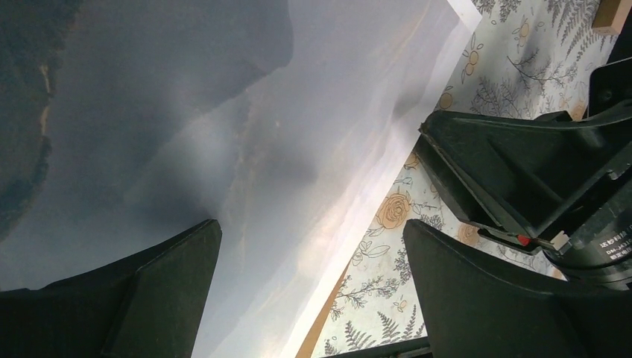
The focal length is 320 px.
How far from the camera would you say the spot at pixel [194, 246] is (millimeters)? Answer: 116 mm.
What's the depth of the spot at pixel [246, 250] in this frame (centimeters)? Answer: 16.3 cm.
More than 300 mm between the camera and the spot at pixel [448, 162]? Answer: No.
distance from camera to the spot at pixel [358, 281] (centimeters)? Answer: 22.3 cm.
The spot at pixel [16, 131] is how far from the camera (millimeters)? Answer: 105 mm.
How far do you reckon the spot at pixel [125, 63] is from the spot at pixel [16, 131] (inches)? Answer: 1.6 in.
